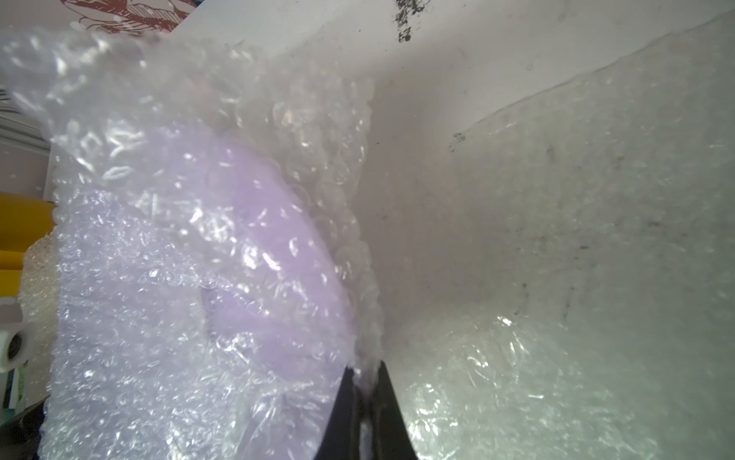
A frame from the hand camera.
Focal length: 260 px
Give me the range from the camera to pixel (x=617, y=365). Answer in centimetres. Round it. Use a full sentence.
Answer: In this image, the depth of pixel (x=617, y=365) is roughly 13 centimetres.
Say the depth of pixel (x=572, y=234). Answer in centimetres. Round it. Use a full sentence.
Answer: From the lens, pixel (x=572, y=234) is about 15 centimetres away.
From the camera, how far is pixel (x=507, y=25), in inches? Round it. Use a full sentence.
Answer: In camera coordinates, pixel (x=507, y=25) has a depth of 7 inches.
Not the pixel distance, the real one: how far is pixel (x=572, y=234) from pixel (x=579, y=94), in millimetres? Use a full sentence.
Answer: The Euclidean distance from pixel (x=572, y=234) to pixel (x=579, y=94) measures 80 millimetres.
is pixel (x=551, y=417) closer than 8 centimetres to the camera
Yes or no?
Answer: No.
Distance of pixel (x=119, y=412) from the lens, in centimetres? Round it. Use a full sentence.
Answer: The estimated depth of pixel (x=119, y=412) from the camera is 17 centimetres.
